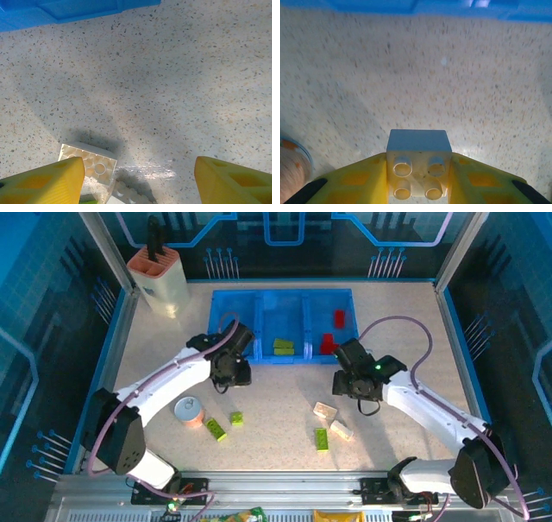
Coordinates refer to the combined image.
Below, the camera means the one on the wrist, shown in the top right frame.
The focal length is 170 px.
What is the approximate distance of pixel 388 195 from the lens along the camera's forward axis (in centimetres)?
7.9

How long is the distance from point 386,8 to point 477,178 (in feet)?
0.48

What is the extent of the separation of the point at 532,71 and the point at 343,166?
26.0 cm

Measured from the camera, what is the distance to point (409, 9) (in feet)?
0.47

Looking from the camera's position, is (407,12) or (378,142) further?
(378,142)

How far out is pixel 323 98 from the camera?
182mm

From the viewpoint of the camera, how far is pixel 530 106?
212 millimetres

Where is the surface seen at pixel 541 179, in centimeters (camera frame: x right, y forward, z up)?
(18.1, 23.6, -11.2)

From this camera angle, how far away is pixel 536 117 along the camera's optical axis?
216 mm

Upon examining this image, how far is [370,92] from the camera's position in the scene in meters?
0.19

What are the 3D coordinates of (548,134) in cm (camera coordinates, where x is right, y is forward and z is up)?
(18.1, 22.3, -4.4)

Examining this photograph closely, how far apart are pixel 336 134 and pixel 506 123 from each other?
21.1cm

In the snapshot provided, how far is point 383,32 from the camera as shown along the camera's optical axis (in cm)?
17.5

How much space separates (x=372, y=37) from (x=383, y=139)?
0.379 ft

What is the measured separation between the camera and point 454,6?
137 millimetres

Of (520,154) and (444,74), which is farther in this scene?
(520,154)

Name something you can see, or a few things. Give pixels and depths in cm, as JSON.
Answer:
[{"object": "cream four-stud plastic brick", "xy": [419, 163], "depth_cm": 8.6}]

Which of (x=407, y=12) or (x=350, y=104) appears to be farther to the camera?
(x=350, y=104)
